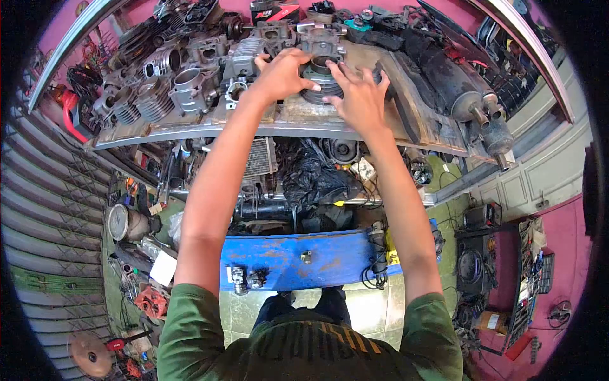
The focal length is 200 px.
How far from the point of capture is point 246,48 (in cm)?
33.6

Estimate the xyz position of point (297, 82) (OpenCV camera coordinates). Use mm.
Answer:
(-4, -195, 313)

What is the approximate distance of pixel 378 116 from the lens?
1.019 ft

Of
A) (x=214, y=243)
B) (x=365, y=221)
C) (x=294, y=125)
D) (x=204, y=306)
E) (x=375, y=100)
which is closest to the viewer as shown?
(x=204, y=306)

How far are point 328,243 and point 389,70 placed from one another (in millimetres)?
769

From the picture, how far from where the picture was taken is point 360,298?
3.864ft

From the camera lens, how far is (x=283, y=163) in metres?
0.89

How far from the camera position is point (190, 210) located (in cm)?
25.2

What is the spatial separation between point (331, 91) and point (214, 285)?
41.0 cm

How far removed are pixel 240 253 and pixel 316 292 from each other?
698 mm

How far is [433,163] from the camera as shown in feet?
5.13

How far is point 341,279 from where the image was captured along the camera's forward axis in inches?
33.77

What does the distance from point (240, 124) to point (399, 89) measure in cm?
35.9

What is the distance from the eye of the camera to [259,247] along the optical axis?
34.97 inches

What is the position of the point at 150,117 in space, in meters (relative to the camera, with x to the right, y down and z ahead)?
(-0.390, -0.193, 0.378)

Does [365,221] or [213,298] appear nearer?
[213,298]

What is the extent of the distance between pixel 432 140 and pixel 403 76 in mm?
238

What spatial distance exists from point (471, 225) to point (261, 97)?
1934mm

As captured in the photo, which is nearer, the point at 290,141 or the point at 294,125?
the point at 294,125

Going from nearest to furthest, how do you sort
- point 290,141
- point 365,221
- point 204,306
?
point 204,306 < point 290,141 < point 365,221

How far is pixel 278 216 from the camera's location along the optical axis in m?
1.30

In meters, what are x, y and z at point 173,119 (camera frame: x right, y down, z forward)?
(-0.312, -0.179, 0.389)
